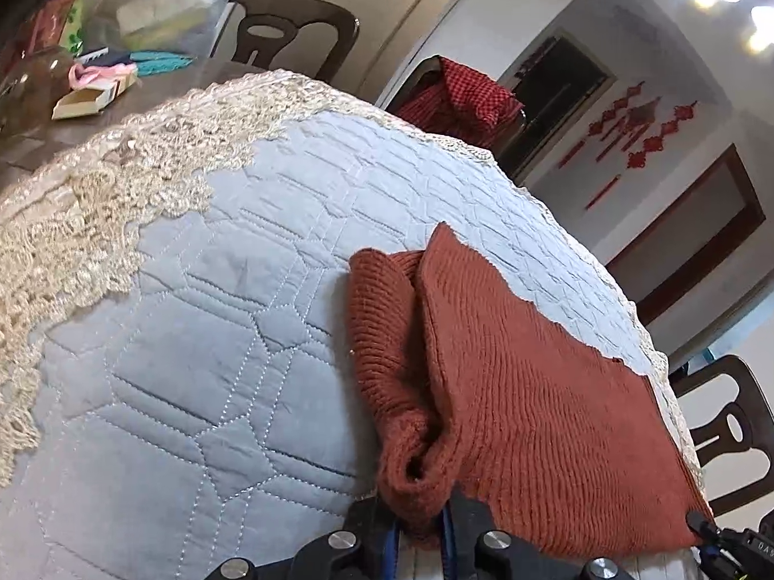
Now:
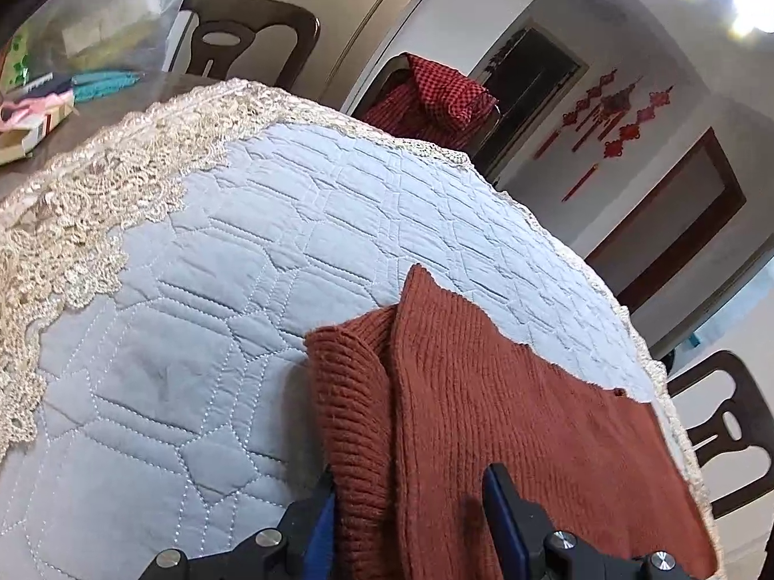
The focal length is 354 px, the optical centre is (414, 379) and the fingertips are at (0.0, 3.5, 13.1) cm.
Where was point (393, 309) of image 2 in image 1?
[421, 252]
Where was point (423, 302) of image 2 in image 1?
[445, 248]
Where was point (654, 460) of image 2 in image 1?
[647, 422]
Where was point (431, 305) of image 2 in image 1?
[451, 251]
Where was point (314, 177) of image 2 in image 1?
[358, 156]
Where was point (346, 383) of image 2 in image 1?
[384, 283]
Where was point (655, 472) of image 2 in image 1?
[649, 432]
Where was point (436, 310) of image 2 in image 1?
[455, 256]
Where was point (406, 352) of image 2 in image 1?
[429, 276]
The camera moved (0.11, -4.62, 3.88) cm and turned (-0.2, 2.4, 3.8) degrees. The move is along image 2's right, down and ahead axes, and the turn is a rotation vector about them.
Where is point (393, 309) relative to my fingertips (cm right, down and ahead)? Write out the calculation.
Match in image 1: (421, 252)
Lens distortion: too large to triangulate
Depth by eye ≈ 17.7 cm
Right of the camera = (x - centre x) × depth / focal length = (393 - 414) × 17.7 / 354 = -1.1 cm
Down from the camera = (y - centre y) × depth / focal length = (309 - 379) × 17.7 / 354 = -3.5 cm
Offset = (right, down, depth) - fingertips = (-1.1, -3.5, 17.7) - (0.0, 3.5, 13.1) = (-1.1, -7.0, 4.6) cm
Between the fingers? no
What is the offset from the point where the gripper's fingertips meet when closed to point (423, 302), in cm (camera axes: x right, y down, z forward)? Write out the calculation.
Match in image 1: (445, 248)
Lens distortion: too large to triangulate
Depth by eye ≈ 17.7 cm
Right of the camera = (x - centre x) × depth / focal length = (423 - 414) × 17.7 / 354 = 0.4 cm
Down from the camera = (y - centre y) × depth / focal length = (302 - 379) × 17.7 / 354 = -3.8 cm
Offset = (right, down, depth) - fingertips = (0.4, -3.8, 17.7) - (0.0, 3.5, 13.1) = (0.4, -7.3, 4.6) cm
Between the fingers? no
